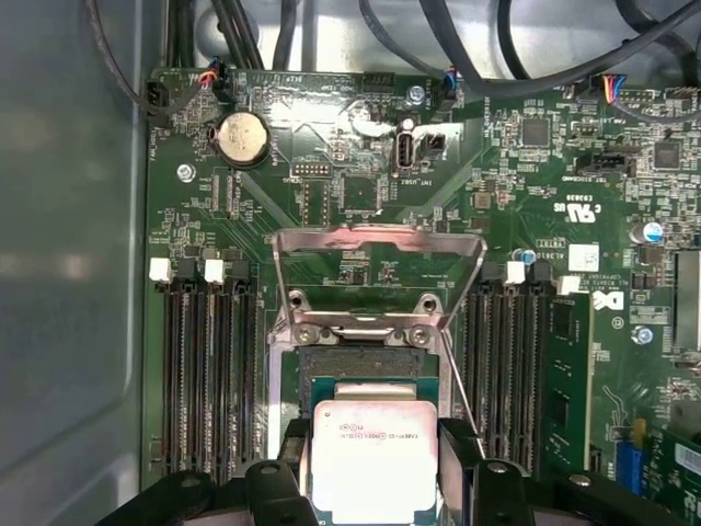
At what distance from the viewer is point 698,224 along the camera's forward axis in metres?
0.189

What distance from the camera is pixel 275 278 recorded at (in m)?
0.184

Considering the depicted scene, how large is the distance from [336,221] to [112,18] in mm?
111

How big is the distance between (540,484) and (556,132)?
0.144 meters

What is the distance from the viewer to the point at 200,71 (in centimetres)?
18.2

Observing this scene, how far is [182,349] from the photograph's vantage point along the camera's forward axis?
0.181 m

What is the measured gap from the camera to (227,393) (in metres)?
0.181

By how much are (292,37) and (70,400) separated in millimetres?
173

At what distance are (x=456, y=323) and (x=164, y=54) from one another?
17.7 cm

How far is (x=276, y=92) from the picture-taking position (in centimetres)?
18.3

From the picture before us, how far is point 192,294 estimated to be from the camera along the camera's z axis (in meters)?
0.175

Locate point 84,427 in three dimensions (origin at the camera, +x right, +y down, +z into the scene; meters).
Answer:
(-0.090, 0.054, 0.146)

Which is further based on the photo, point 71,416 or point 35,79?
point 71,416

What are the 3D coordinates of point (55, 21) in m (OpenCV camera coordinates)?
(-0.085, -0.072, 0.125)

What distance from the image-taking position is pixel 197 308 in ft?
0.590

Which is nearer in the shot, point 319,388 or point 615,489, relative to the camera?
point 615,489

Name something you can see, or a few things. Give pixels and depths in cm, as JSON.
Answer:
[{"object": "green memory stick", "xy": [570, 363], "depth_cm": 16.4}, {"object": "motherboard", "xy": [329, 176], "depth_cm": 18.4}, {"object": "round coin battery", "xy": [241, 138], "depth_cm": 17.7}, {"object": "cpu", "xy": [374, 455], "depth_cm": 14.5}]

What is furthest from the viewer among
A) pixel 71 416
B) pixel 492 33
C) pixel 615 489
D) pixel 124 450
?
pixel 492 33
